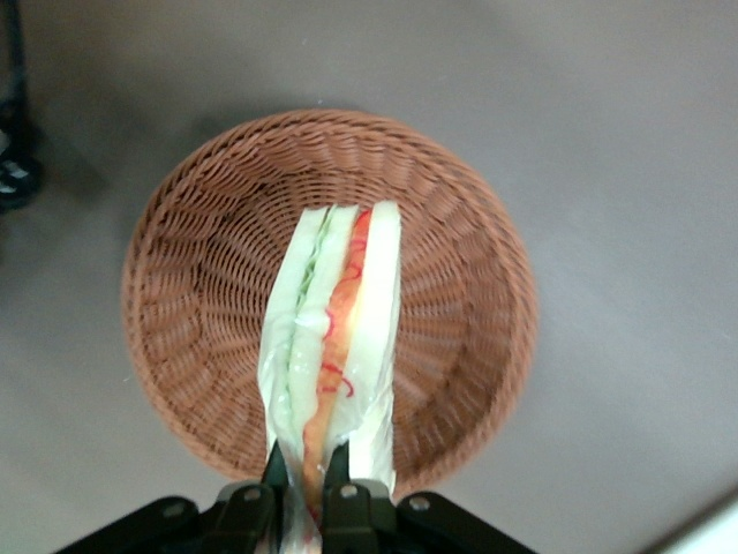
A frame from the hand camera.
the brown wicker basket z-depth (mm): 349
